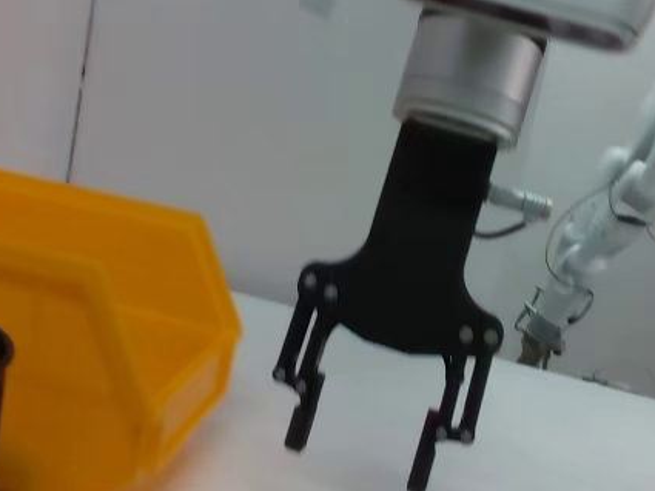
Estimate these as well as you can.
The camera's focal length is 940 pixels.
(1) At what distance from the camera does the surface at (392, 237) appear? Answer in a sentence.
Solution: The surface at (392, 237) appears at a camera distance of 44.0 centimeters.
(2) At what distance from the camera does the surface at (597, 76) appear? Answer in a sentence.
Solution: The surface at (597, 76) appears at a camera distance of 231.1 centimeters.
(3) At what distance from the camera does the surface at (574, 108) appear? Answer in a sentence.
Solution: The surface at (574, 108) appears at a camera distance of 233.3 centimeters.
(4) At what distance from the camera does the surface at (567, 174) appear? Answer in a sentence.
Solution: The surface at (567, 174) appears at a camera distance of 236.5 centimeters.
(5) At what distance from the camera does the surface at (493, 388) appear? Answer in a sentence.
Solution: The surface at (493, 388) appears at a camera distance of 70.5 centimeters.
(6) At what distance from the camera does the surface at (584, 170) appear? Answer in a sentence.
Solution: The surface at (584, 170) appears at a camera distance of 235.7 centimeters.
